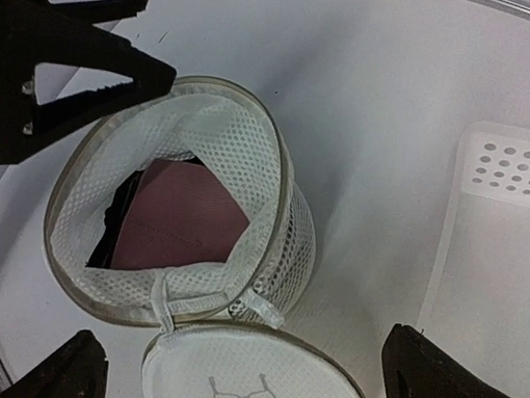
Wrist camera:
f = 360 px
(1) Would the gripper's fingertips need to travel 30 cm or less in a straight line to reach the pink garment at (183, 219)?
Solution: Yes
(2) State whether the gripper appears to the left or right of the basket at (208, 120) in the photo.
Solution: right
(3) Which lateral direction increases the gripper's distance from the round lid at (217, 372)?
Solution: right
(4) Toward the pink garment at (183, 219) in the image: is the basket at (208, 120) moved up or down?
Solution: down
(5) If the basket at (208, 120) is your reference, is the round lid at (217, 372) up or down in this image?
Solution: down
